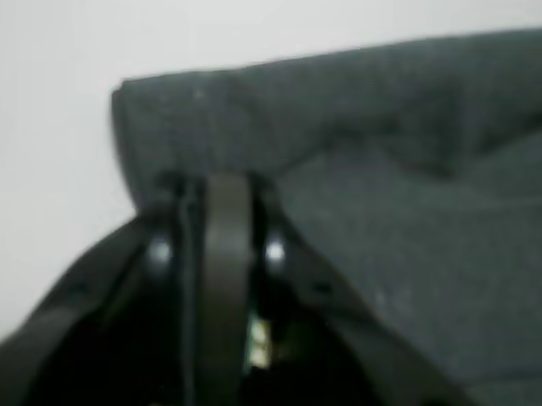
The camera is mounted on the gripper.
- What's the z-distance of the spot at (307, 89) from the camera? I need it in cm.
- 12.7 cm
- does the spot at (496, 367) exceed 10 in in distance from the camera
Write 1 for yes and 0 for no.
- 0
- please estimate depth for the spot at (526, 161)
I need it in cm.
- 13.9 cm
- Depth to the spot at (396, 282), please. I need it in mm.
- 134 mm
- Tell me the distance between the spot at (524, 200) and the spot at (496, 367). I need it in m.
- 0.041 m
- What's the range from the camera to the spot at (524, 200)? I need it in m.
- 0.138 m
